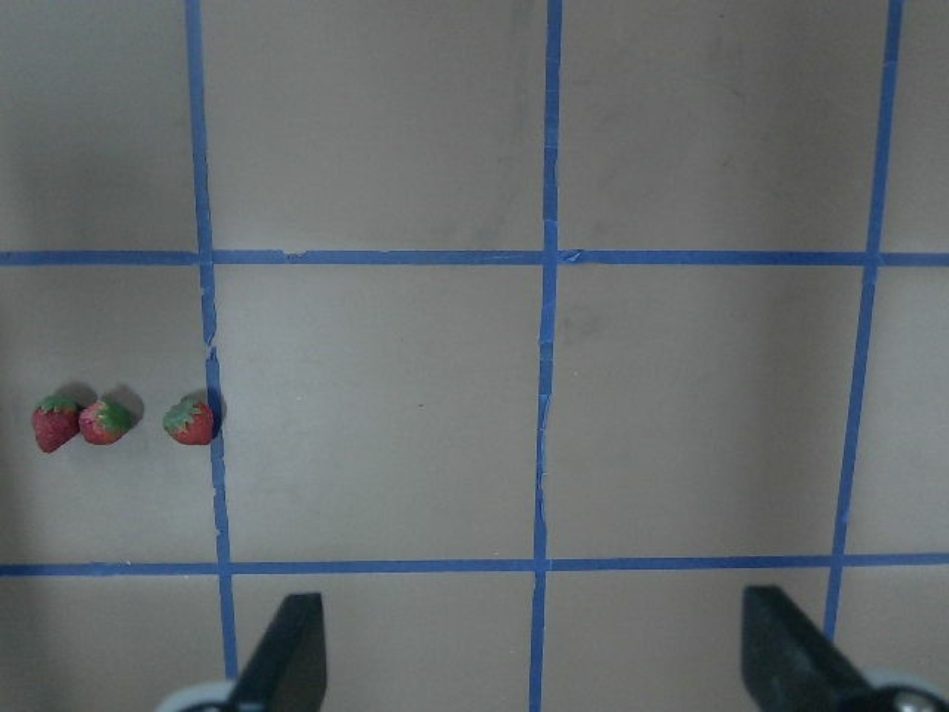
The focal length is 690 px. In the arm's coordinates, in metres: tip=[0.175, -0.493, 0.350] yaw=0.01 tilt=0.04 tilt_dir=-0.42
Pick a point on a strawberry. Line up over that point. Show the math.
Strawberry: at (57, 414)
Going straight down, the gripper lands at: (480, 379)
Offset right in the picture ≈ -0.295 m
Offset up in the picture ≈ -0.012 m
Picture right, in the arm's axes = (cos(yaw), sin(yaw)) = (cos(0.01), sin(0.01)) = (1.000, 0.010)
Picture up, in the arm's axes = (-sin(yaw), cos(yaw)) = (-0.010, 1.000)
Move = offset right · picture right + offset up · picture up = -0.295 · (1.000, 0.010) + (-0.012) · (-0.010, 1.000) = (-0.295, -0.015) m
Target = tip + move = (0.175, -0.493) + (-0.295, -0.015) = (-0.120, -0.508) m
Distance to move = √((-0.295)² + (-0.015)²) = 0.295 m
Lined up before the move (within 0.02 m)? 0.295 ≥ 0.02, so no
